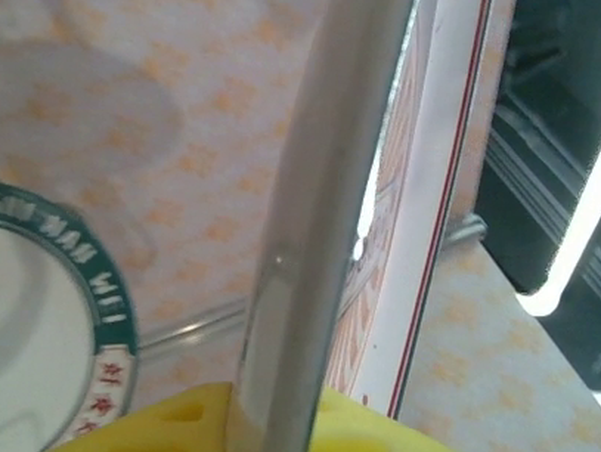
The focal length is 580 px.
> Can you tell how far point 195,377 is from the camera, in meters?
0.914 meters
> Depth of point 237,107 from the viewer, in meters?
0.642 meters
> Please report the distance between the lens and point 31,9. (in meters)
0.473 meters
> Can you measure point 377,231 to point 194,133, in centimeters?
51.4 centimeters
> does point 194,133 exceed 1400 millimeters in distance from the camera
No
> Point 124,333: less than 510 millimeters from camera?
Yes
